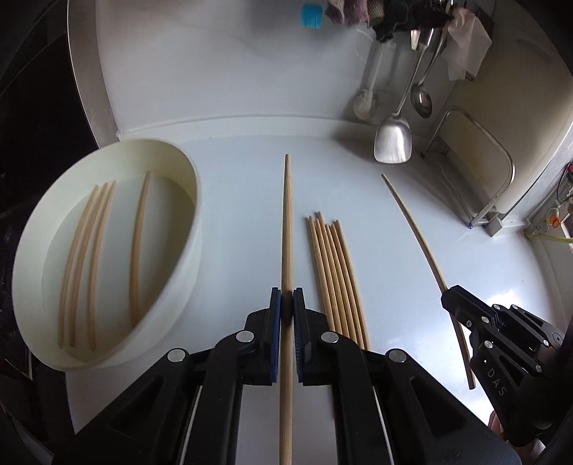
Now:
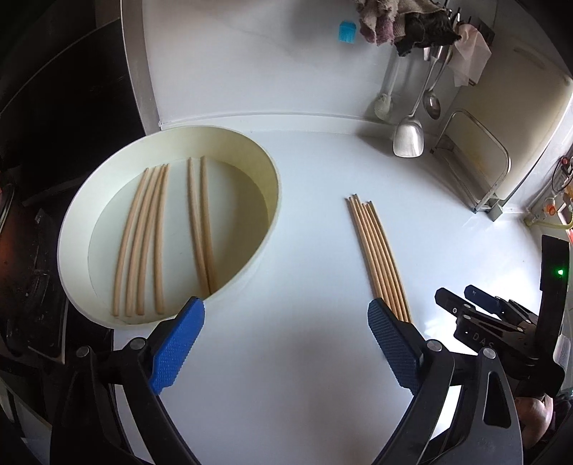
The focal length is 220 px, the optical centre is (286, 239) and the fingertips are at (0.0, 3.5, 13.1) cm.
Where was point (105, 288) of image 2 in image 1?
[54, 314]
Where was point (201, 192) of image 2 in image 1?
[138, 212]
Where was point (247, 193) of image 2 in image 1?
[181, 213]
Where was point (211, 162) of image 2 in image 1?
[155, 178]
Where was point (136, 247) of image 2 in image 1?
[77, 271]
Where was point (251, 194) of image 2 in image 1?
[184, 214]
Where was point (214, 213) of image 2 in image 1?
[147, 235]
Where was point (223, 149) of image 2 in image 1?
[164, 164]
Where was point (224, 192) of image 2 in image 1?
[161, 212]
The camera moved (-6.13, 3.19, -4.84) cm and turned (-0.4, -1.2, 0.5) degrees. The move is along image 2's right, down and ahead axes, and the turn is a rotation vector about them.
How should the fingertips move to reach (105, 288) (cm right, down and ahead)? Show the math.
Same point in image 1: (54, 314)
Lens distortion: too large to triangulate
Depth ≈ 18.8 cm
Right of the camera ≈ -21.2 cm
Down from the camera ≈ 5.7 cm
From the fingertips = (right, down, depth) - fingertips = (-21.2, 5.7, 18.8) - (0.0, 3.5, 13.1) = (-21.2, 2.2, 5.7) cm
Between the fingers? no
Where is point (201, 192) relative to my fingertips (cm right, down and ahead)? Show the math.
Same point in image 1: (138, 212)
Lens distortion: too large to triangulate
Depth ≈ 27.6 cm
Right of the camera ≈ -11.5 cm
Down from the camera ≈ -6.4 cm
From the fingertips = (right, down, depth) - fingertips = (-11.5, -6.4, 27.6) - (0.0, 3.5, 13.1) = (-11.5, -9.9, 14.5) cm
Between the fingers? no
